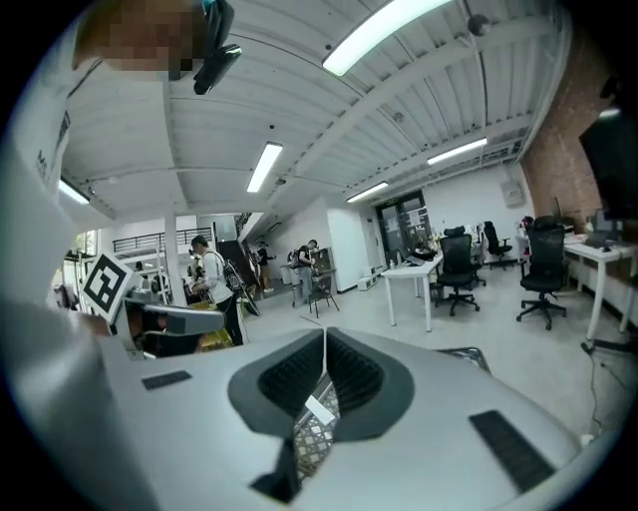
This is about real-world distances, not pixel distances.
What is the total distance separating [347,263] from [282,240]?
281.9 cm

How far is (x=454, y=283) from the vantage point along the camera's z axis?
163.2cm

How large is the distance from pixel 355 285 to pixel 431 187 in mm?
3654

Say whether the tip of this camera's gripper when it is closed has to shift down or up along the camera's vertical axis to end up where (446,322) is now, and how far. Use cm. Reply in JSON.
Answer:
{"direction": "down", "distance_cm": 80.8}

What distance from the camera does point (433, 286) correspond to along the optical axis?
2173mm

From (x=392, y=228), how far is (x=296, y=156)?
3951mm

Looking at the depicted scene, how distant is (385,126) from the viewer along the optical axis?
1.775 meters

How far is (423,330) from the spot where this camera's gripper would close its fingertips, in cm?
204.0

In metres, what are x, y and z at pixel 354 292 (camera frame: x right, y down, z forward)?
(0.762, 0.991, 3.738)

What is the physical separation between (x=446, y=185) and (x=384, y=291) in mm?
3414

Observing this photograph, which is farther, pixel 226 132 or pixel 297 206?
pixel 297 206

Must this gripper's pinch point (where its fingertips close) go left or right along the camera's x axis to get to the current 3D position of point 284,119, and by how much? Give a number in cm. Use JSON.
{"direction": "left", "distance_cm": 48.6}

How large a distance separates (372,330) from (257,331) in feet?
6.310

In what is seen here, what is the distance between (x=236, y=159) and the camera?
192.0 cm

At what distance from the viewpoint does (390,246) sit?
507.0 cm

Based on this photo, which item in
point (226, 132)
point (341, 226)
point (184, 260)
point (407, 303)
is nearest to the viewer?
point (226, 132)

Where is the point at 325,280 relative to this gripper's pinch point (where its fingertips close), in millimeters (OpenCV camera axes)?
(25, 477, 2836)

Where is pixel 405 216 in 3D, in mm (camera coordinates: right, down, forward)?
(2631, -1245, 4494)

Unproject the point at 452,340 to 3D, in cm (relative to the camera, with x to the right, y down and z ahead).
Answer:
(132.8, 90.4, 115.5)

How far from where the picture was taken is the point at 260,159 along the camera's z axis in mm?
1587

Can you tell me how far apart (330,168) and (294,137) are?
1.161 m

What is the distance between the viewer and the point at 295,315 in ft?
9.515

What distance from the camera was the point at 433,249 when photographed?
2321 millimetres

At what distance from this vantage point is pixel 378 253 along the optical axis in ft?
16.909

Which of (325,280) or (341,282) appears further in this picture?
(341,282)

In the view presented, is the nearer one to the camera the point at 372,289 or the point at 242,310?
the point at 242,310

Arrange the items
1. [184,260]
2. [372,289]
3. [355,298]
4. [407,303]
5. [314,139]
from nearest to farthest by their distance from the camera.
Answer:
[314,139] → [407,303] → [355,298] → [372,289] → [184,260]
